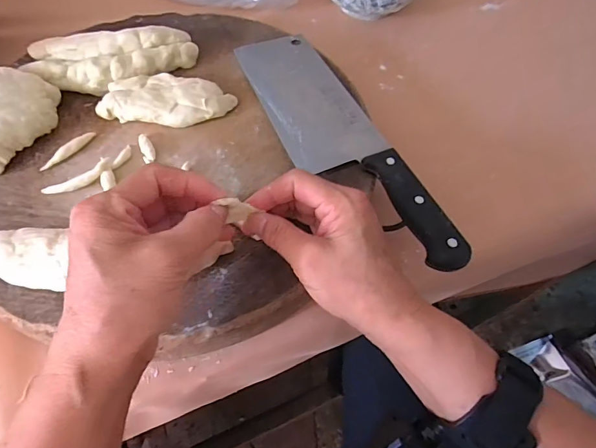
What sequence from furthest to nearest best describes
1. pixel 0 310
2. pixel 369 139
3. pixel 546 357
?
pixel 546 357
pixel 369 139
pixel 0 310

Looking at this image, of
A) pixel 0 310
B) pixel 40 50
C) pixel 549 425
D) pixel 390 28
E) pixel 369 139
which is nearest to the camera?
pixel 549 425

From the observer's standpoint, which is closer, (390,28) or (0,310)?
(0,310)

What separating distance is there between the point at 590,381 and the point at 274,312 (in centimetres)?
101.4

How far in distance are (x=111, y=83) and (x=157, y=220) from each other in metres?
0.194

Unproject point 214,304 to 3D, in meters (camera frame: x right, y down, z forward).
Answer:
(-0.057, 0.055, 0.281)

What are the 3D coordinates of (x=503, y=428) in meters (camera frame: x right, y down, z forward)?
(0.113, 0.113, 0.230)

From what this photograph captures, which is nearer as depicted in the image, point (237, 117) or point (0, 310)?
point (0, 310)

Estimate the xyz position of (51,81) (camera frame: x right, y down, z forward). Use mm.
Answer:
(-219, -126, 369)

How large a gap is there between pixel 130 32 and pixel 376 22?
307 mm

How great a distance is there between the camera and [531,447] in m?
0.224

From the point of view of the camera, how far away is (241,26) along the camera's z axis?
448 millimetres

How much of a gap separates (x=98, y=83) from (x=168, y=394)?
0.890ft

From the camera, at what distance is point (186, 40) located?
1.313 ft

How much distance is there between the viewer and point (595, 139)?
524 millimetres

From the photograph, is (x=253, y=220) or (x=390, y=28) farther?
(x=390, y=28)

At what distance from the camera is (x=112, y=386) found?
7.53 inches

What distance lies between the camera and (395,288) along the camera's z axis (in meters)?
0.240

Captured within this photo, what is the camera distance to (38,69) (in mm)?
368

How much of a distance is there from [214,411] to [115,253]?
0.843m

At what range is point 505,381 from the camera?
236mm

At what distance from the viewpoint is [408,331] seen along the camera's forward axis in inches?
9.30

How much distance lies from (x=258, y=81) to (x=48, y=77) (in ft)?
0.610
